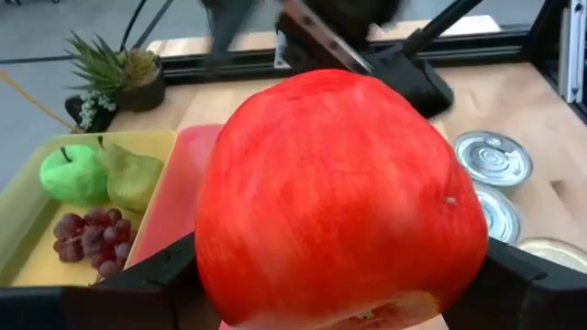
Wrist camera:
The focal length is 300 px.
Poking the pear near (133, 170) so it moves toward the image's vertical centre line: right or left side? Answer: left
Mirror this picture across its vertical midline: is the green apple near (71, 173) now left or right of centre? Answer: right
